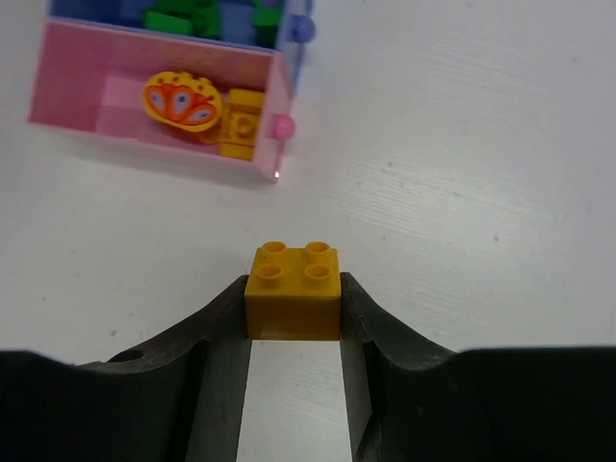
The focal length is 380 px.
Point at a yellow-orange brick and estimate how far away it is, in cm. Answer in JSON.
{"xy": [294, 283], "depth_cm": 12.7}
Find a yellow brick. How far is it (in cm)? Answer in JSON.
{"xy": [243, 124], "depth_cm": 29.6}
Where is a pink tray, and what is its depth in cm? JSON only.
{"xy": [88, 91], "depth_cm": 30.4}
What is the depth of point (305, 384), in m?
0.31
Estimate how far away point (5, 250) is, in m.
0.33
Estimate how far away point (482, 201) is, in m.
0.30
